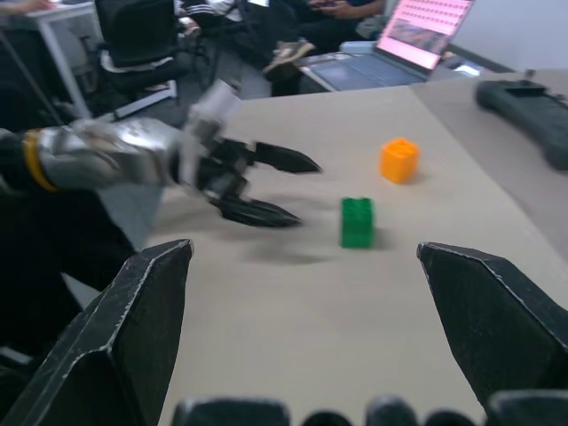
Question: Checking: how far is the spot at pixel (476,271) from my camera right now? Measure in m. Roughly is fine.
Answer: 0.08 m

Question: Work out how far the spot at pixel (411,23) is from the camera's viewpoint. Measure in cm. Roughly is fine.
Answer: 110 cm

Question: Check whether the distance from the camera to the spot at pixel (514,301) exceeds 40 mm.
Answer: Yep

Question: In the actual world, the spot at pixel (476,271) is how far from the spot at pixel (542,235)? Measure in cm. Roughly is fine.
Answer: 32 cm

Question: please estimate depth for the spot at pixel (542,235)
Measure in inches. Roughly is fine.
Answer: 13 in

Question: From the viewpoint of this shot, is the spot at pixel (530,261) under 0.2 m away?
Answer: Nope

